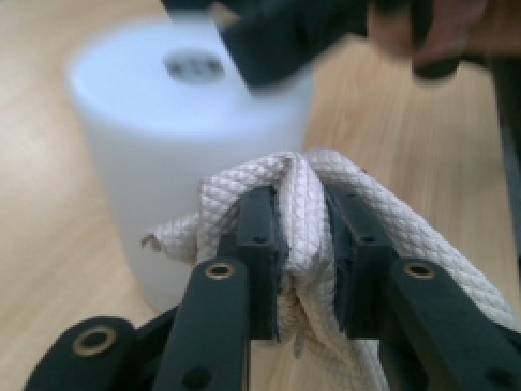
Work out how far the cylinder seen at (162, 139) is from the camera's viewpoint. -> 0.103m.
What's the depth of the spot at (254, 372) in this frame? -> 0.170m.
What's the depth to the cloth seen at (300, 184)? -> 0.091m.
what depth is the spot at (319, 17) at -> 0.087m.
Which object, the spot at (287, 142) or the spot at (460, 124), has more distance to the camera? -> The spot at (460, 124).
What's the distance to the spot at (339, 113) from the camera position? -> 0.329m.
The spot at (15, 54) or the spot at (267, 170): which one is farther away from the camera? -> The spot at (15, 54).
